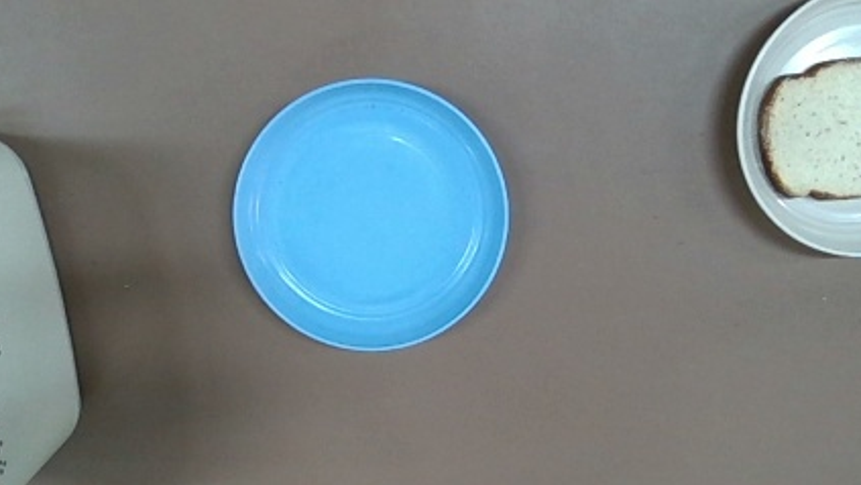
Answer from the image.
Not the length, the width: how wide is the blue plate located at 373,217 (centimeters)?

19.9 centimeters

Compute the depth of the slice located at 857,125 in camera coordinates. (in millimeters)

566 millimeters

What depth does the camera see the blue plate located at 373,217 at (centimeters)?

58.7 centimeters

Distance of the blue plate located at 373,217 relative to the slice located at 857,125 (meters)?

0.357 meters

